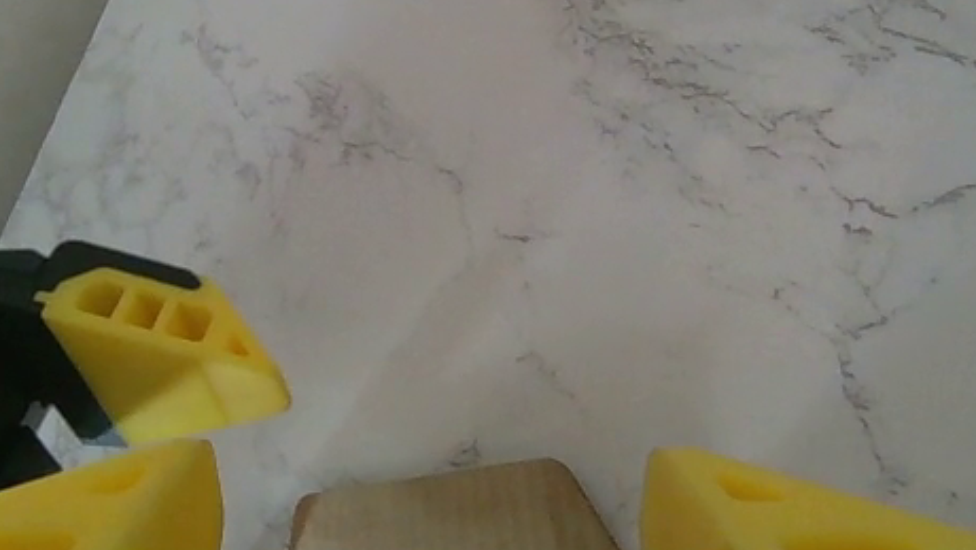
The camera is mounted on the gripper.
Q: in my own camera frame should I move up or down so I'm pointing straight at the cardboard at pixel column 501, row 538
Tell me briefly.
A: Down in the wrist-cam view.
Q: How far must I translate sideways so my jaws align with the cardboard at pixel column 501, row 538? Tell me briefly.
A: About 0.7 in right, I think.
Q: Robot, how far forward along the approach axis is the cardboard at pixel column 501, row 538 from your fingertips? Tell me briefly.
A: About 3.9 in along the axis.
